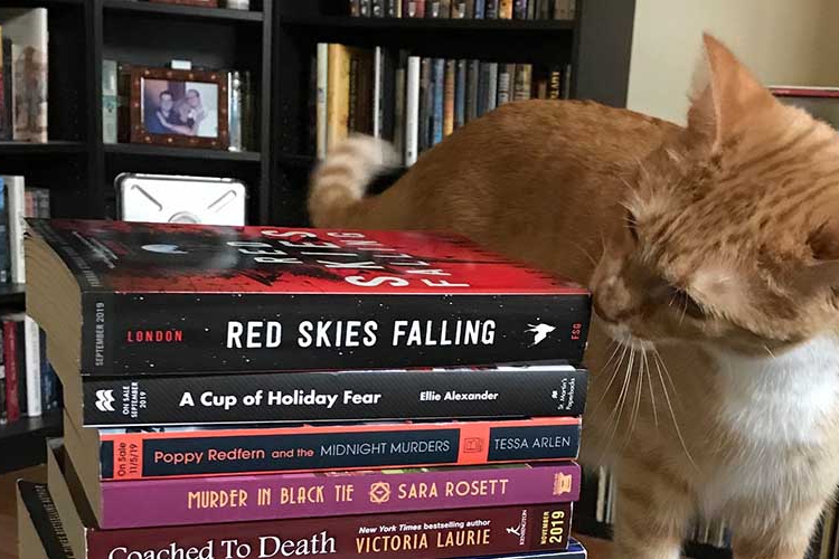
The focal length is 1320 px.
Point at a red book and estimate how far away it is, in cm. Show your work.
Position in the image: (291, 297)
Opposite edges: (29, 289), (588, 312)
Apparent size = sqrt((588 - 29)^2 + (312 - 289)^2) = 559 px
True size: about 22.4 cm
Distance from the camera = focal length * true size / apparent size = 1320 * 22.4 / 559 = 52.9 cm
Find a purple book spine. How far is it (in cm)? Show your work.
Position in the image: (331, 493)
Opposite edges: (104, 507), (578, 482)
Apparent size = sqrt((578 - 104)^2 + (507 - 482)^2) = 475 px
True size: about 19.1 cm
Distance from the camera = focal length * true size / apparent size = 1320 * 19.1 / 475 = 53.1 cm
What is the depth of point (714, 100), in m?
0.66
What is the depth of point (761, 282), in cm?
60.2
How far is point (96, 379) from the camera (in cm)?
49.0
